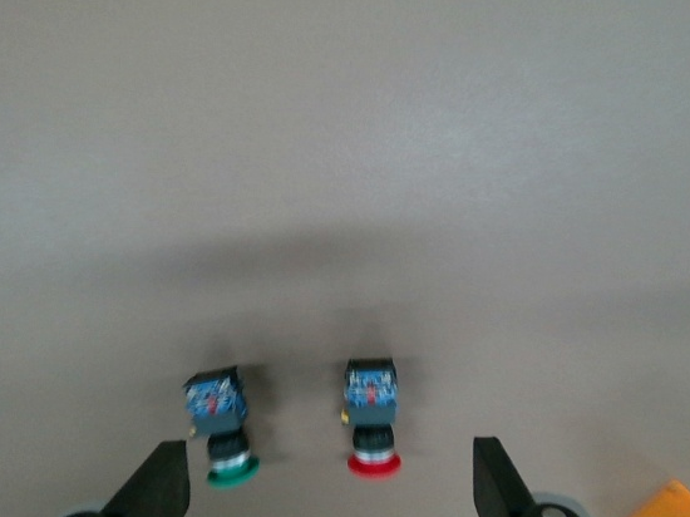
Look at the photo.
measured fingertip distance to the orange block = 31 cm
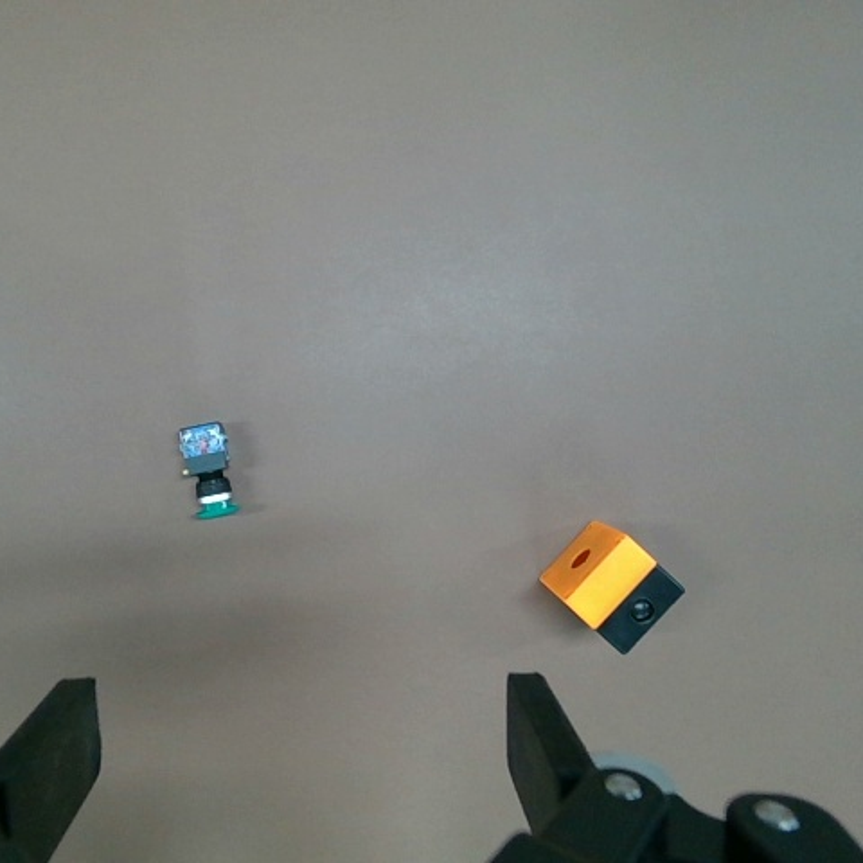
measured fingertip distance to the orange block = 43 cm
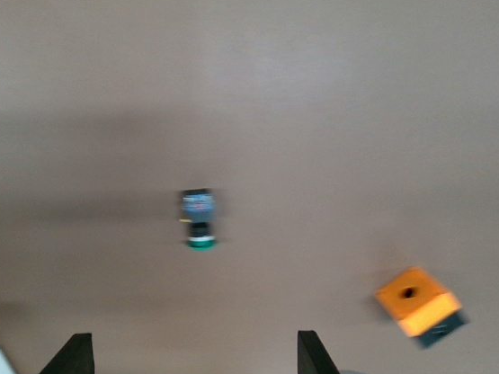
measured fingertip distance to the orange block = 43 cm
